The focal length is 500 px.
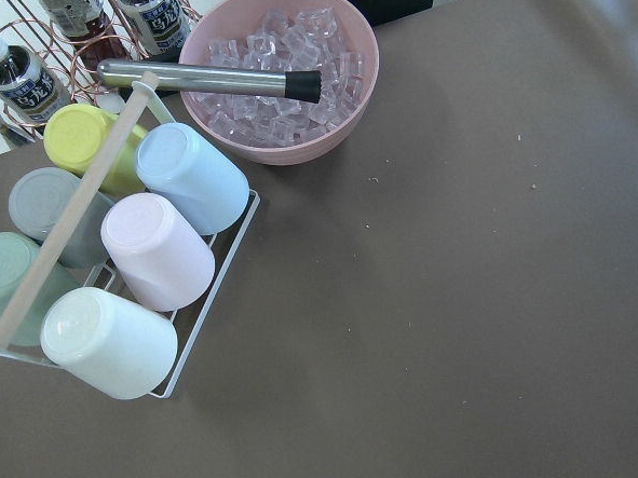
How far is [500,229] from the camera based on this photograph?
0.514 metres

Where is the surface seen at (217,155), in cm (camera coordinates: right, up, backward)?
(-8.4, 6.9, -42.0)

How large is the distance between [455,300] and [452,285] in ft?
0.050

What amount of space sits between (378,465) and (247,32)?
1.503ft

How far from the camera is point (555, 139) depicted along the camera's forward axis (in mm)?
542

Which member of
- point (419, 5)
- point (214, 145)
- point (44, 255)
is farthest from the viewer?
point (419, 5)

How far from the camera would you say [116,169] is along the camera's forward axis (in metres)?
0.430

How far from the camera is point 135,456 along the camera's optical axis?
1.540 feet

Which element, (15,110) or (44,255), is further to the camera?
(15,110)

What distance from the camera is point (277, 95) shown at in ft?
1.628

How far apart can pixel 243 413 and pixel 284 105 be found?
31.1cm

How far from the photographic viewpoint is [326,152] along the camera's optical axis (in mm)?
521

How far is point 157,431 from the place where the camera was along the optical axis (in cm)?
47.6

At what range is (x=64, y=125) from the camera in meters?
0.407

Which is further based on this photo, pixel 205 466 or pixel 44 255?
pixel 205 466

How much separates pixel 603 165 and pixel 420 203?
0.199 m

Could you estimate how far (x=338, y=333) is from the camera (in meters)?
0.492

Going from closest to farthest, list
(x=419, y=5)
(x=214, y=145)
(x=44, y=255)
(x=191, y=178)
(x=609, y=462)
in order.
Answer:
(x=44, y=255) < (x=191, y=178) < (x=609, y=462) < (x=214, y=145) < (x=419, y=5)

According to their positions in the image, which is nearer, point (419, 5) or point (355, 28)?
point (355, 28)

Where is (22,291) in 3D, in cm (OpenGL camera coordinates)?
(-20.3, -3.6, -34.7)

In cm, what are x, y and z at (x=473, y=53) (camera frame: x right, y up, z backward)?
(18.1, 21.8, -58.6)

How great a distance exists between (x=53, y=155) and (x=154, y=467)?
0.955 feet

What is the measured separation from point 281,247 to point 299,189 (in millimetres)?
69
